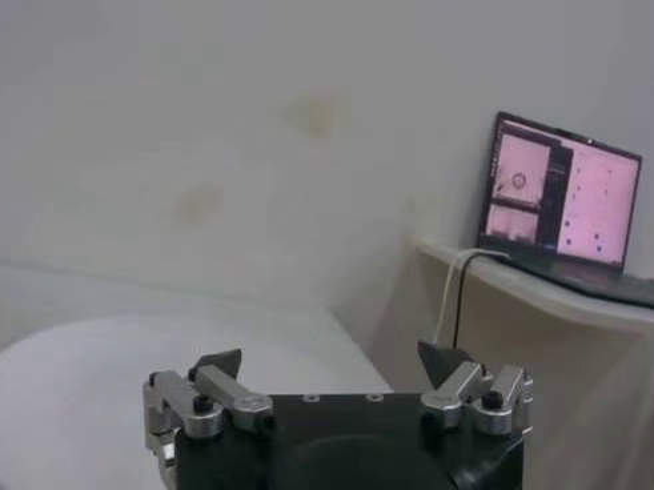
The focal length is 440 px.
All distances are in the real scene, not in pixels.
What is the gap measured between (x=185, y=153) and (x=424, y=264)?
0.470 metres

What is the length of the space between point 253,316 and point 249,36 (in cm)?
42.9

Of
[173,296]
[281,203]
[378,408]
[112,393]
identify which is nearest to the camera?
[378,408]

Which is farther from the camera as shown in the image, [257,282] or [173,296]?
[257,282]

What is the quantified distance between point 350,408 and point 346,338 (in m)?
0.519

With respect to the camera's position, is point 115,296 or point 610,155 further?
point 610,155

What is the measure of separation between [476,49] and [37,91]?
715mm

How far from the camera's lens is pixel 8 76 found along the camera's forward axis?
60.3 centimetres

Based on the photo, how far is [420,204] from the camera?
32.02 inches

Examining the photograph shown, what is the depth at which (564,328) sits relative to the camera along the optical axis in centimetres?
92.8

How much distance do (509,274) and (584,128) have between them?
47.5cm

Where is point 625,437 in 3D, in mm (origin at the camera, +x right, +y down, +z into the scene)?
(712, 460, 1054)

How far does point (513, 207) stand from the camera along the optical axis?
834 mm

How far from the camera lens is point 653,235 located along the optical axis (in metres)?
1.000

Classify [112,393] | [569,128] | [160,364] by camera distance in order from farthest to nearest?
1. [569,128]
2. [160,364]
3. [112,393]

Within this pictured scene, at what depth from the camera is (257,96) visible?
692mm

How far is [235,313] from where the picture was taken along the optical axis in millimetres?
663

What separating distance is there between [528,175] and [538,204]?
0.060 m

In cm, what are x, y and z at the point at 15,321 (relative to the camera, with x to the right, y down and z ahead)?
(-34.9, 8.6, 47.4)

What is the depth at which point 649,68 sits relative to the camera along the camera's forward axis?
36.10 inches

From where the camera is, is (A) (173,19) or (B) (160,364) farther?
(A) (173,19)

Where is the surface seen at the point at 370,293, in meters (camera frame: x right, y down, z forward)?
(0.080, 0.090, 0.816)

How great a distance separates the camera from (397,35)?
745 millimetres
